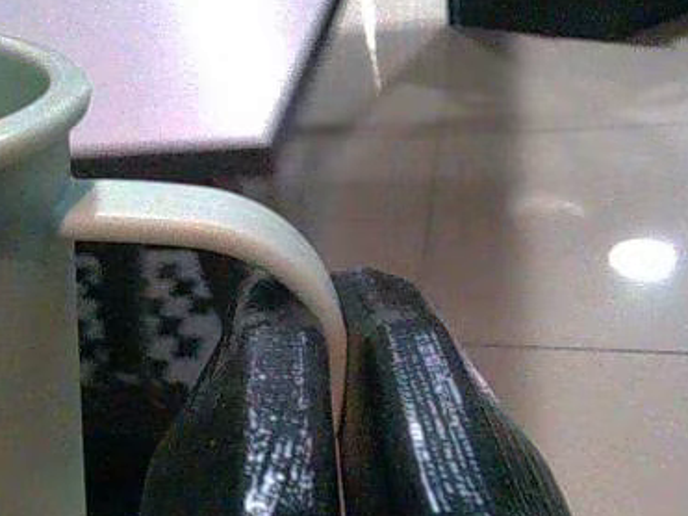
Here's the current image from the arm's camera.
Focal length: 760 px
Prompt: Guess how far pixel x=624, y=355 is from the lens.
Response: The depth is 1059 millimeters.

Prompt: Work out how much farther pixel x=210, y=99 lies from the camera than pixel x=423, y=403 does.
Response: Pixel x=210, y=99 is farther by 222 millimeters.

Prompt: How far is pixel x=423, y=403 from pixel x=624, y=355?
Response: 1064 millimeters or so.

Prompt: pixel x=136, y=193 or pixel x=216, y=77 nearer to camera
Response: Closer: pixel x=136, y=193

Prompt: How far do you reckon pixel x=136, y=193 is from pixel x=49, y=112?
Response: Estimated: 15 millimeters.

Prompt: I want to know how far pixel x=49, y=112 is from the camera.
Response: It's 81 millimeters away.

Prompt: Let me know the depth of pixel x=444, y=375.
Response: 68 millimeters.

